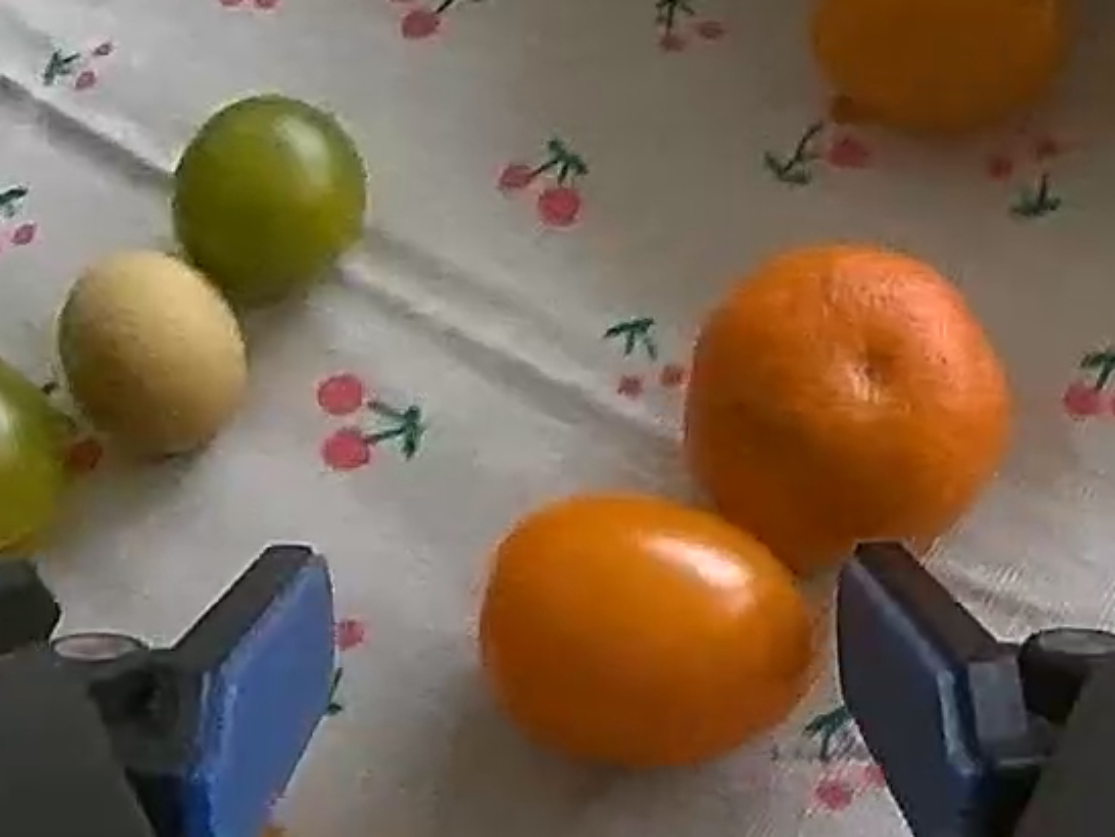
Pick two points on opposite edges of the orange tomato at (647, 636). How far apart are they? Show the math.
Physical size ≈ 2.9 cm
Edges: (626, 765), (670, 504)
Apparent size = √((670 − 626)² + (765 − 504)²) = 265 px
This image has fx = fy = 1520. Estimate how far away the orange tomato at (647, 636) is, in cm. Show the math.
Distance from the camera = focal length × physical size / apparent size = 1520 × 2.9 / 265 = 16.6 cm
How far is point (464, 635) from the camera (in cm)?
18.7
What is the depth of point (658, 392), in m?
0.20
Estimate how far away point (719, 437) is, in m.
0.17
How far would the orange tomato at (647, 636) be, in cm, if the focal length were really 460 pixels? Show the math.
Distance from the camera = focal length × physical size / apparent size = 460 × 2.9 / 265 = 5.0 cm
